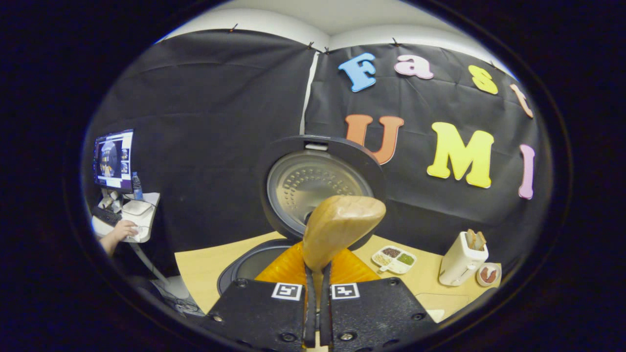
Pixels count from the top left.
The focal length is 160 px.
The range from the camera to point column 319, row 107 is 94.0 cm.
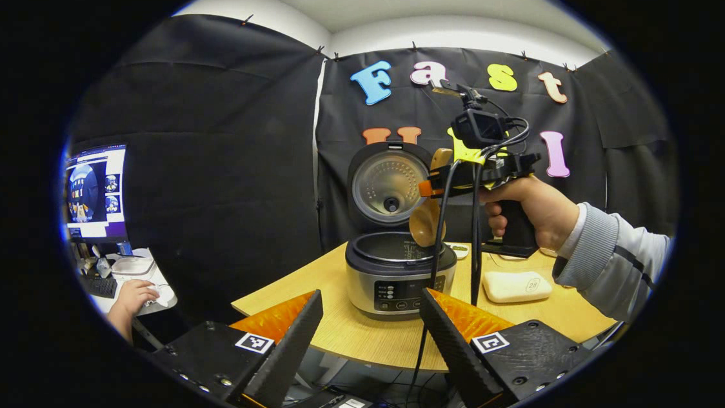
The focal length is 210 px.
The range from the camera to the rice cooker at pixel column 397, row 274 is 30.6 cm.
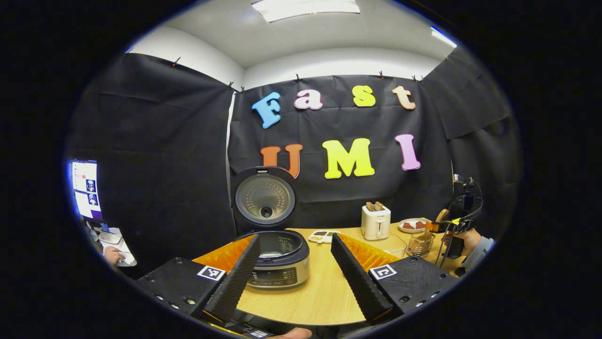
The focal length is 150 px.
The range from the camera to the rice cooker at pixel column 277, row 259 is 29.2 cm.
